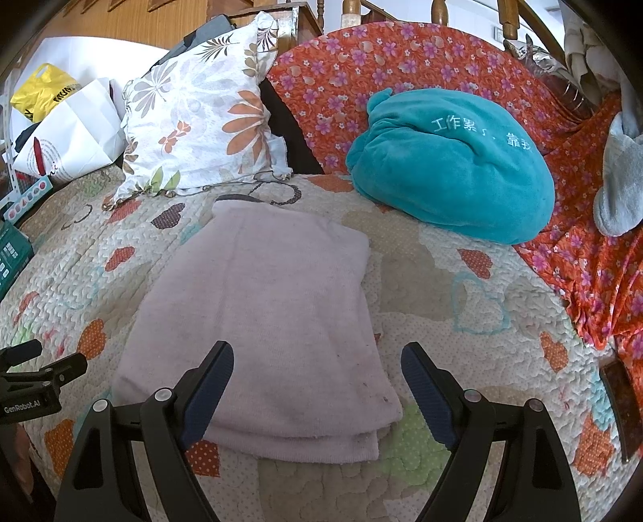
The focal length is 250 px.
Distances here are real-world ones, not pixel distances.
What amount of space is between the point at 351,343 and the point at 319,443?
73mm

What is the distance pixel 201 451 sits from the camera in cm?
13.0

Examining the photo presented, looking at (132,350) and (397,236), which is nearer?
(132,350)

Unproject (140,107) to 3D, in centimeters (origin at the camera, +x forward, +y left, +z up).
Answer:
(38.0, 43.8, 41.4)

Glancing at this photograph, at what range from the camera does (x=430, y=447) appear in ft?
0.457

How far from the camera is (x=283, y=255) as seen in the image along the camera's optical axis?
0.740 ft

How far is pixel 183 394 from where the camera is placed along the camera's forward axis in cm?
6.9

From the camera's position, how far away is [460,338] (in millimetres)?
216

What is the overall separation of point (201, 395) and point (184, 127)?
0.520 m

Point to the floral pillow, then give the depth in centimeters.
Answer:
(193, 121), 37.7 centimeters

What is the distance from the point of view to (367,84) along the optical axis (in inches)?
14.96

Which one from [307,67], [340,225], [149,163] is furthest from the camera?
[149,163]

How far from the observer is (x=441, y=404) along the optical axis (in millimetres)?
68

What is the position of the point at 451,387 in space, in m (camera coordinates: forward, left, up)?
(0.073, -0.048, -0.040)

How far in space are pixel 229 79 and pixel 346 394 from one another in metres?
0.528

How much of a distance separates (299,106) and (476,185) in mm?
378

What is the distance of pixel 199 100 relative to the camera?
1.173 feet

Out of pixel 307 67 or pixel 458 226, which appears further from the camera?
pixel 307 67
